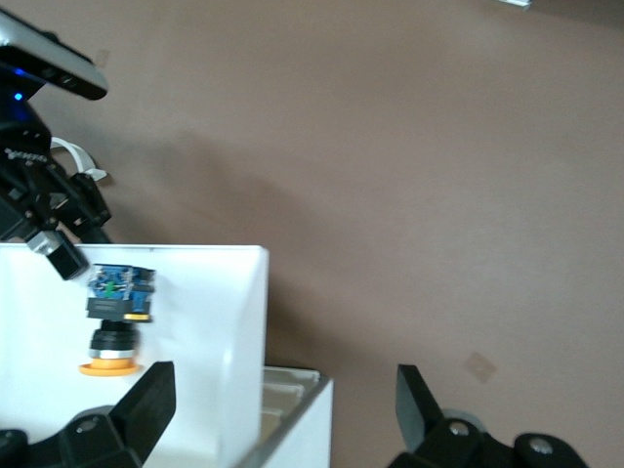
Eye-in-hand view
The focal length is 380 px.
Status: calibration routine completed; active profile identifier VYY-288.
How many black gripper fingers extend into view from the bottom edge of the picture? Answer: There are two black gripper fingers.
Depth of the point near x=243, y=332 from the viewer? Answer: About 25.4 centimeters
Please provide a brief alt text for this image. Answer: Robotic equipment near a white container
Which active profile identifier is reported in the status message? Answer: VYY-288
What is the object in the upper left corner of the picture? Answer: A black robotic arm with a camera
